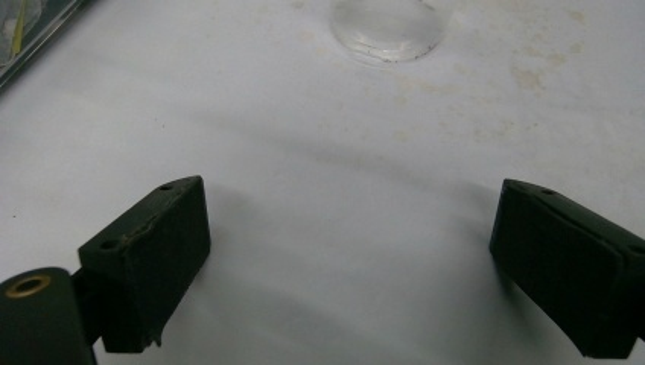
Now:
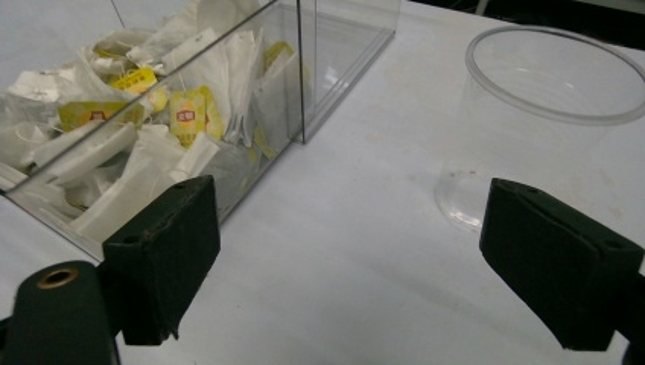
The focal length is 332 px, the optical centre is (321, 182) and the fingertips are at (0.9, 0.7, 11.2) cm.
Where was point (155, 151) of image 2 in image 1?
out of view
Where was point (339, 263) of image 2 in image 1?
[188, 131]
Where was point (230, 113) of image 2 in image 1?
out of view
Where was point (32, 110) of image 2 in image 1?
out of view
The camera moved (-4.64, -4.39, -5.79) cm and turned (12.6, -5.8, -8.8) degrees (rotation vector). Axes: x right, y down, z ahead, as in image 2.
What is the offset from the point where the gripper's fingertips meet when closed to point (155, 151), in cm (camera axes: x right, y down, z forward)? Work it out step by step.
Same point in image 1: out of view, so can't triangulate
Depth ≈ 16.1 cm
Right of the camera = (x - centre x) * depth / focal length = (155 - 321) * 16.1 / 332 = -8.1 cm
Down from the camera = (y - centre y) * depth / focal length = (151 - 182) * 16.1 / 332 = -1.5 cm
From the fingertips = (right, down, depth) - fingertips = (-8.1, -1.5, 16.1) - (0.9, 0.7, 11.2) = (-9.0, -2.2, 4.9) cm
Between the fingers? no
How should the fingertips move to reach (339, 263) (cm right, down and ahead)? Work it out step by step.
Same point in image 1: (188, 131)
Lens distortion: small
Corrected for the turn = (188, 131) rotated by (-12.6, 5.8, 8.8) degrees = (231, 188)
Parallax in x = 231 - 339 = -108 px
Pixels from centre = 231 - 321 = -90 px
Depth = (focal length * move right - pixels from centre * move ahead) / parallax = (332 * (-4.64) - (-90) * (-5.79)) / (-108) = (-1540.48 - 521.1) / (-108) = -2061.58 / (-108) = 19.1 cm
Right of the camera = (x - centre x) * depth / focal length = (339 - 321) * 19.1 / 332 = 1.0 cm
Down from the camera = (y - centre y) * depth / focal length = (263 - 182) * 19.1 / 332 = 4.7 cm
From the fingertips = (right, down, depth) - fingertips = (1.0, 4.7, 19.1) - (0.9, 0.7, 11.2) = (0.1, 4.0, 7.9) cm
Between the fingers? no
